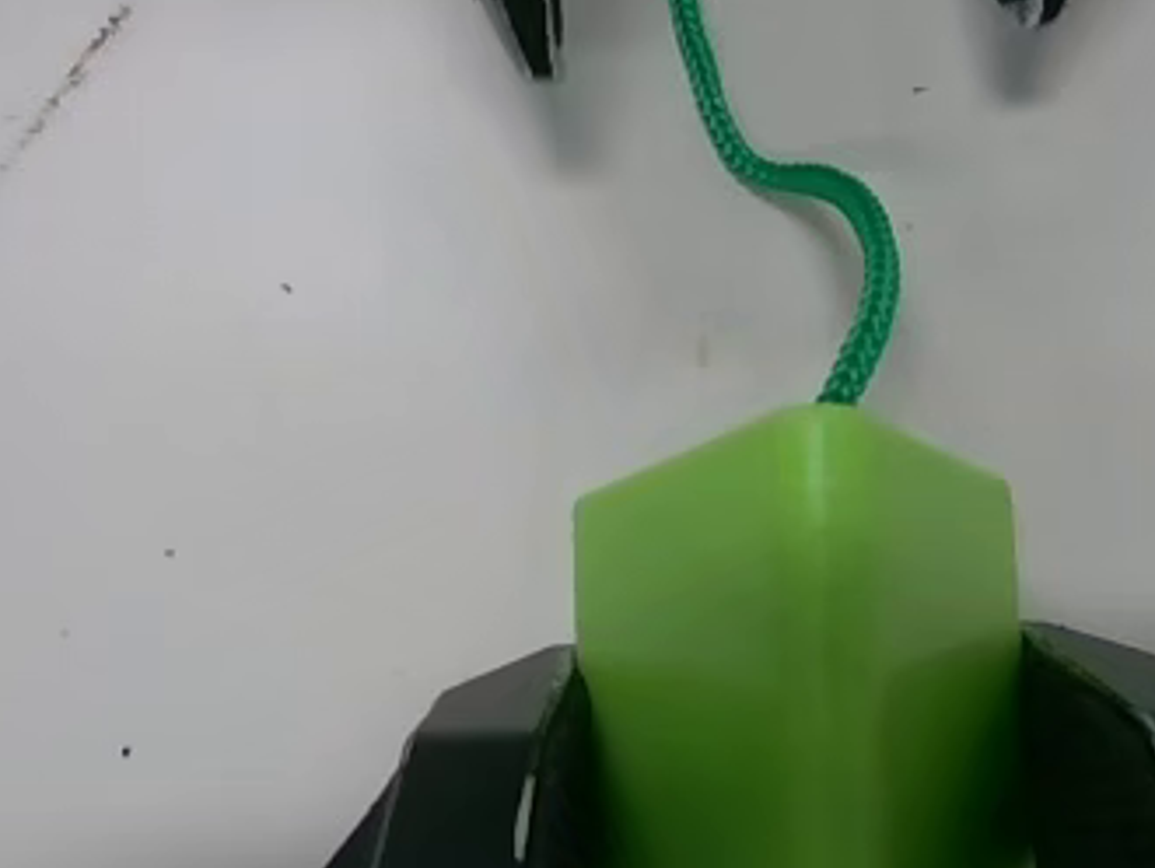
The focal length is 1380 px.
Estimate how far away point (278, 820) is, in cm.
10.0
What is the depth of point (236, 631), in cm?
10.3
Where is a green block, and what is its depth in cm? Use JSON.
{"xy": [796, 593], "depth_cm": 8.0}
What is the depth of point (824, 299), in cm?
10.9
